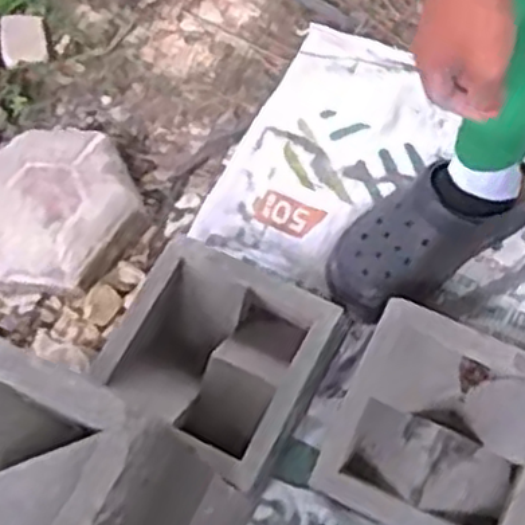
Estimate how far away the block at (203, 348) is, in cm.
90.5
